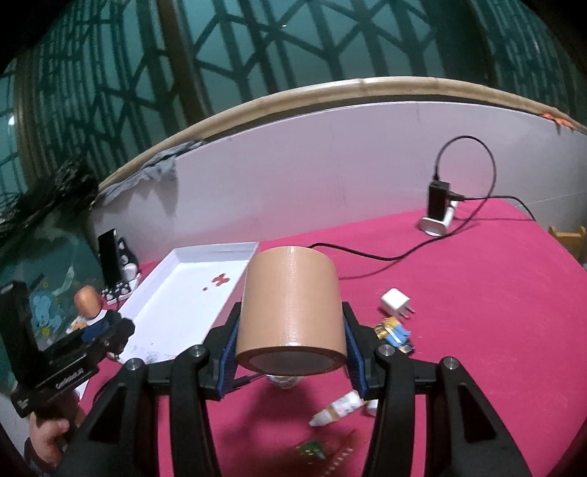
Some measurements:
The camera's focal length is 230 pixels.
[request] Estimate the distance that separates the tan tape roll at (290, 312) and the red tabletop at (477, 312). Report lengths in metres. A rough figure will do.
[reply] 0.29
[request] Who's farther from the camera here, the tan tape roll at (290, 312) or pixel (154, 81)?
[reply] pixel (154, 81)
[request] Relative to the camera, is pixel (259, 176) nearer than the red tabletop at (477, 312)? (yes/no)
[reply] No
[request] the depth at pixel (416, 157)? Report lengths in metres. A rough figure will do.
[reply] 0.40
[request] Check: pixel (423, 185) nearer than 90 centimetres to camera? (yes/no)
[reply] Yes
